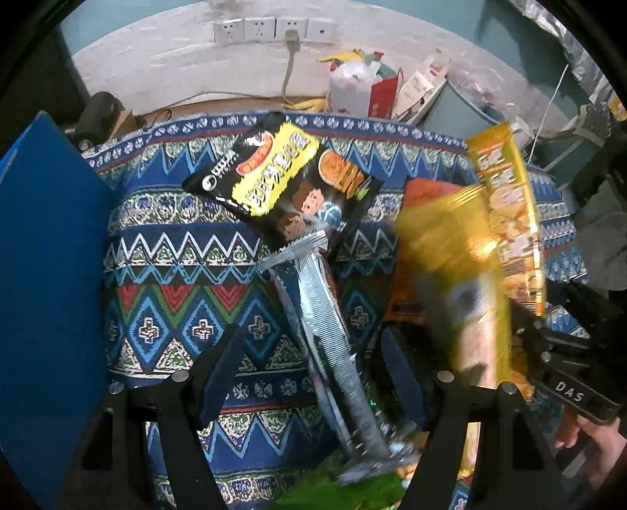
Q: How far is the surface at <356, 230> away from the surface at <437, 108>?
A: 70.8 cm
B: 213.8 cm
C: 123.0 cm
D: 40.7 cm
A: A: 70.8 cm
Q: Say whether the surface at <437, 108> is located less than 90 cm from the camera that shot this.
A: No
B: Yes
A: B: Yes
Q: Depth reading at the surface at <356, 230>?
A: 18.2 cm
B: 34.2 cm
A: A: 18.2 cm
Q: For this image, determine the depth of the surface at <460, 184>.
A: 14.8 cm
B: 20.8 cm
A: B: 20.8 cm
